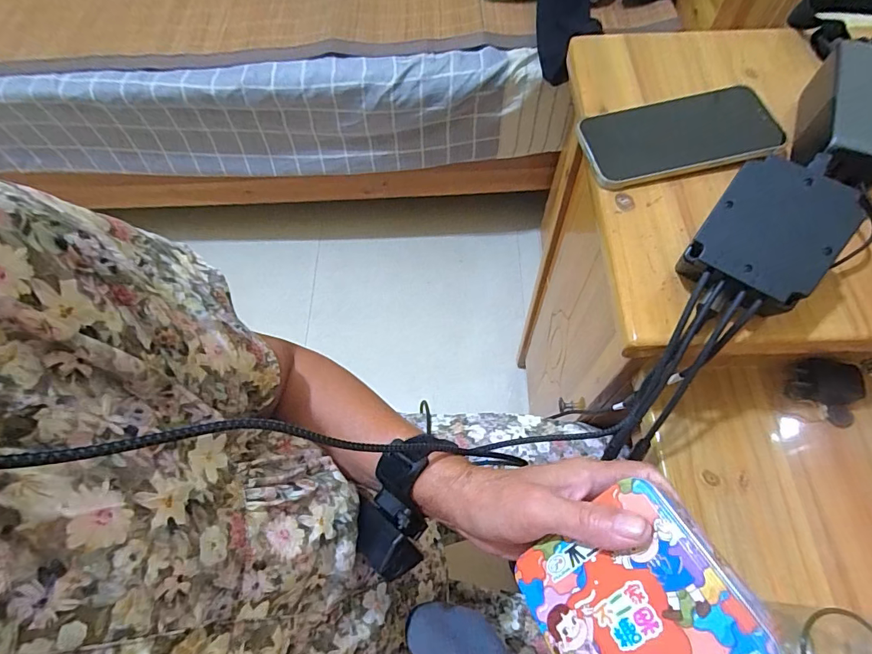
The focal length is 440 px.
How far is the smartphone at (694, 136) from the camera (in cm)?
37.7
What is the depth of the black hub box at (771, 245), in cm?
29.4
